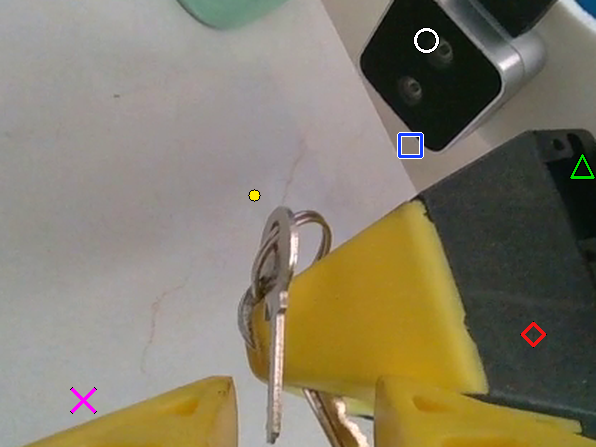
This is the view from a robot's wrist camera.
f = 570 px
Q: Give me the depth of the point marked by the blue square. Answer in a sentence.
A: Along the camera's viewing axis, the point marked by the blue square is 25.9 inches out.
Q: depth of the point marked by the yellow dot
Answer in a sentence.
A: The picture puts the point marked by the yellow dot at a depth of 13.5 inches.
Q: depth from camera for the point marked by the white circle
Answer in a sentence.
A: The range from the camera to the point marked by the white circle is 6.1 inches.
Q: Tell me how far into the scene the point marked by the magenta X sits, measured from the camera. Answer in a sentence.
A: Measured from the camera, the point marked by the magenta X is 7.9 inches away.
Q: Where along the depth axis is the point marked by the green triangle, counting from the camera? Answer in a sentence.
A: From the look of it, the point marked by the green triangle is 5.0 inches from the camera.
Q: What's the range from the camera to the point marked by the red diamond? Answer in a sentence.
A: The point marked by the red diamond sits 3.9 inches from the camera.
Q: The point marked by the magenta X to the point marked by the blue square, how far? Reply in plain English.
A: Straight-line distance, the point marked by the magenta X to the point marked by the blue square: 20.6 inches.
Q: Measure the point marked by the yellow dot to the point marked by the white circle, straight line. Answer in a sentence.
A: Going straight from the point marked by the yellow dot to the point marked by the white circle covers 7.9 inches.
